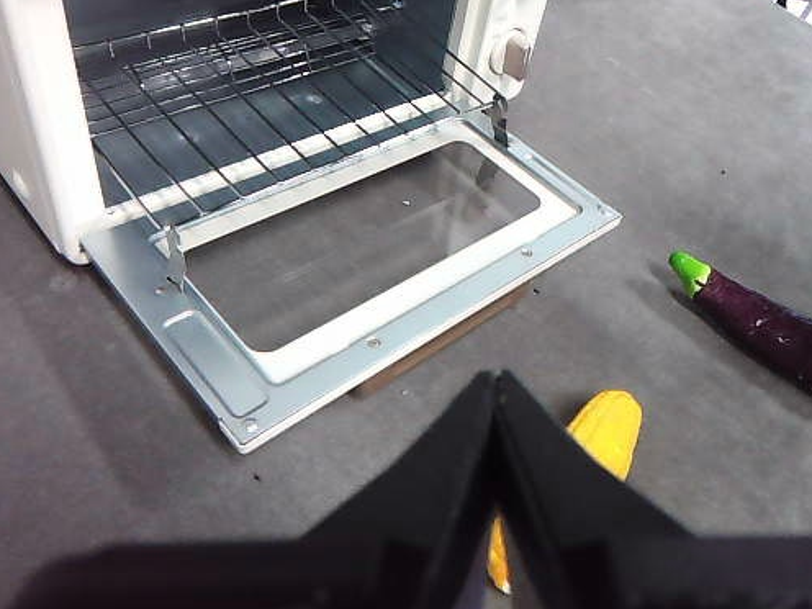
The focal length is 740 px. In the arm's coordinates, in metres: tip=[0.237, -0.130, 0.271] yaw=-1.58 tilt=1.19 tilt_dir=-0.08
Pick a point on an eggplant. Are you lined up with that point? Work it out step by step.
Eggplant: pixel (784, 331)
Going straight down, the gripper lands: below the image
Offset right in the image ≈ 0.234 m
Offset up in the image ≈ 0.253 m
Image right, in the arm's axes = (cos(yaw), sin(yaw)) = (cos(-1.58), sin(-1.58)) = (-0.009, -1.000)
Image up, in the arm's axes = (-sin(yaw), cos(yaw)) = (1.000, -0.009)
Move = offset right · image right + offset up · image up = 0.234 · (-0.009, -1.000) + 0.253 · (1.000, -0.009) = (0.251, -0.236) m
Goal = tip + move = (0.237, -0.130) + (0.251, -0.236) = (0.488, -0.366) m
Distance to move = √(0.251² + (-0.236)²) = 0.345 m
Lined up (within 0.02 m)? 0.345 ≥ 0.02, so no
